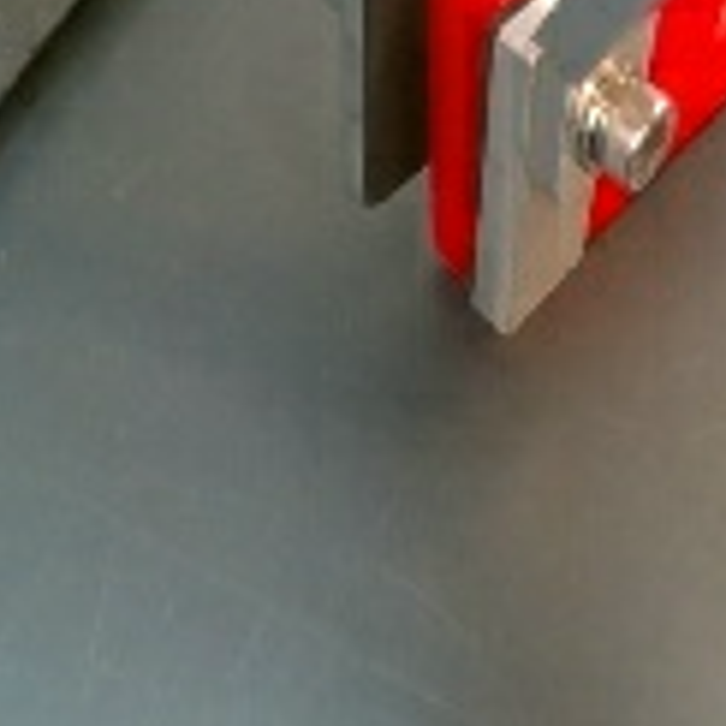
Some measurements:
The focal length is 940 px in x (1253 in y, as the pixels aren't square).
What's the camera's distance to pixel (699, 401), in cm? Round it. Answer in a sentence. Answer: It's about 15 centimeters away.
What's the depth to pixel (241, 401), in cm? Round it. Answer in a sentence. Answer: That's 16 centimeters.
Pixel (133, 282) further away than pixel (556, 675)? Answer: yep
